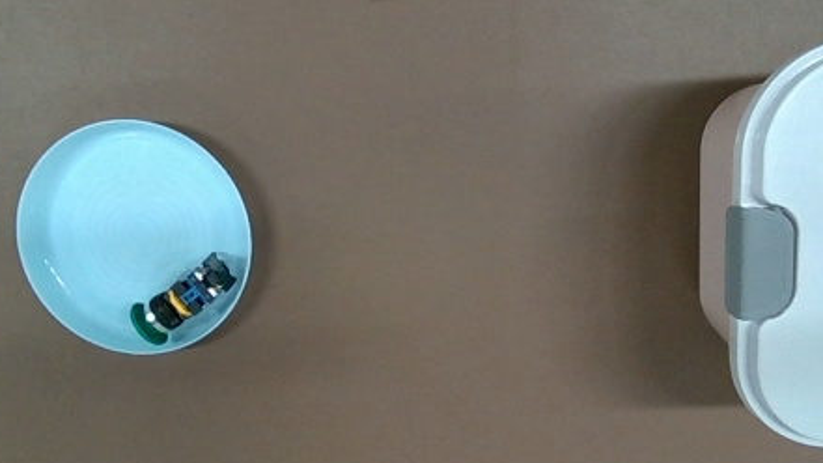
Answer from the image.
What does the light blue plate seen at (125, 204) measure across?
It measures about 0.185 metres.
